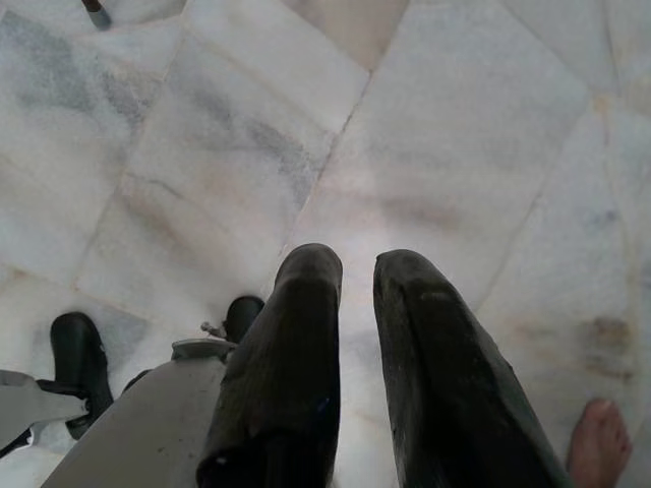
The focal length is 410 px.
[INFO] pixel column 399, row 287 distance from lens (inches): 2.9
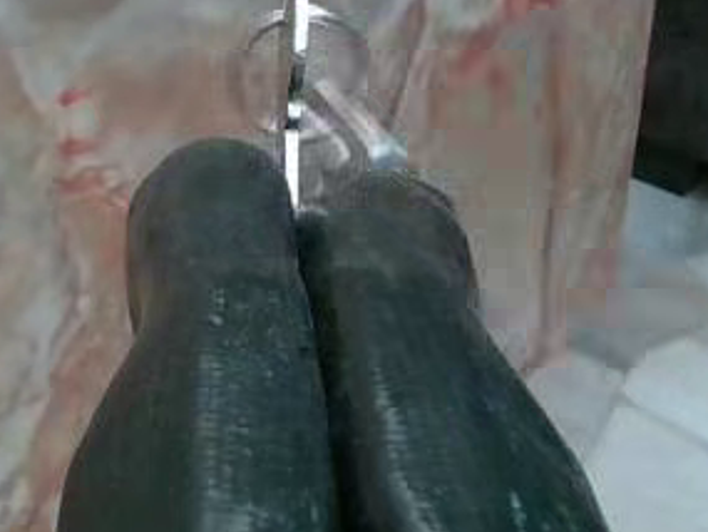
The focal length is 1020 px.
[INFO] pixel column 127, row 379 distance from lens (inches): 2.7
